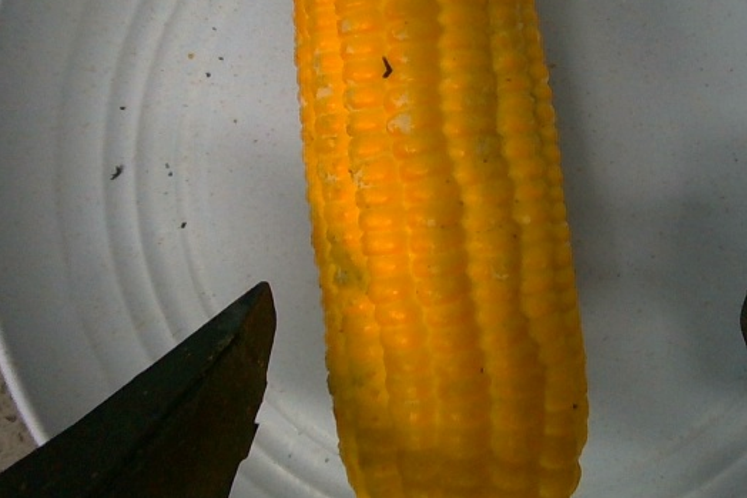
Query: Estimate the left/right move needed to align the gripper with the corn located at (x=458, y=380).
Result: left by 0.3 inches
